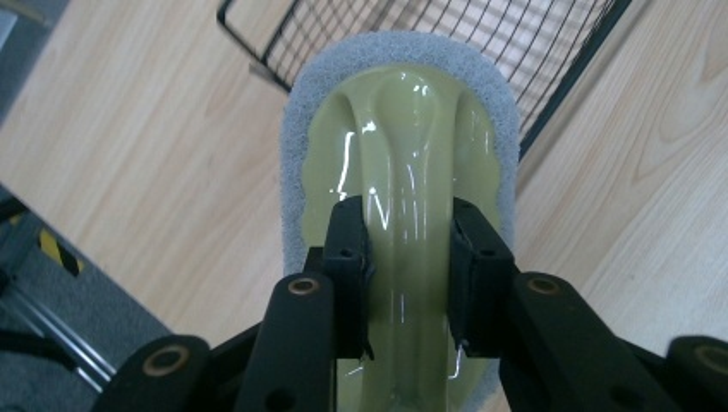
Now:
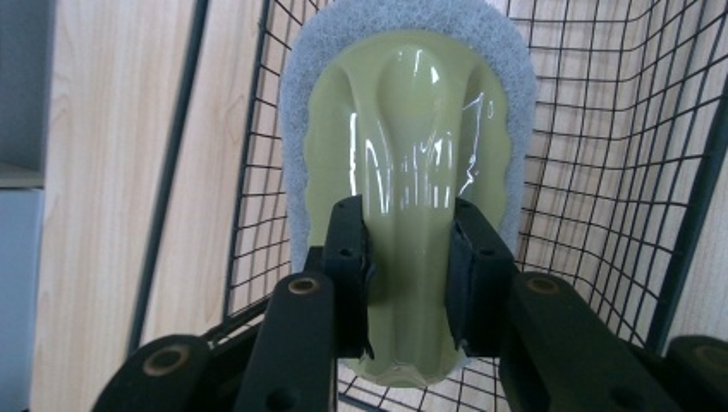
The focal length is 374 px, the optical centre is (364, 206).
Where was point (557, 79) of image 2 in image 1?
[542, 18]
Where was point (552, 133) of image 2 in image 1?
[525, 53]
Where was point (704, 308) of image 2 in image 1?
[573, 199]
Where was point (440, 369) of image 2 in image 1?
on the gripper
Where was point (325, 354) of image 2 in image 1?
on the gripper
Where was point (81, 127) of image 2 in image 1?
out of view
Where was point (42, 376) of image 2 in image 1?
[14, 126]
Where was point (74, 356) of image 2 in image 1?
[58, 116]
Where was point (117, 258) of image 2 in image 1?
[141, 42]
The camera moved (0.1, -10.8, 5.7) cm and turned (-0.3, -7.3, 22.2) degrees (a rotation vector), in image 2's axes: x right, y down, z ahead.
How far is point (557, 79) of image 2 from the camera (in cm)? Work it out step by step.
In image 1: (542, 18)
Lens distortion: small
Without the rotation = (542, 18) rotated by (0.3, 7.3, -22.2) degrees = (511, -62)
Disparity in y = -62 - 79 = -141 px
Pixels from centre = -62 - 206 = -268 px
Depth = (focal length * move down - pixels from centre * move ahead) / disparity = (374 * (-10.8) - (-268) * 5.7) / (-141) = (-4039.2 - (-1527.6)) / (-141) = -2511.6 / (-141) = 17.8 cm
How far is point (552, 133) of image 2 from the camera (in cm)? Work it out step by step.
In image 1: (525, 53)
Lens distortion: small
Without the rotation = (525, 53) rotated by (0.3, 7.3, -22.2) degrees = (508, -19)
Disparity in y = -19 - 133 = -152 px
Pixels from centre = -19 - 206 = -225 px
Depth = (focal length * move down - pixels from centre * move ahead) / disparity = (374 * (-10.8) - (-225) * 5.7) / (-152) = (-4039.2 - (-1282.5)) / (-152) = -2756.7 / (-152) = 18.1 cm
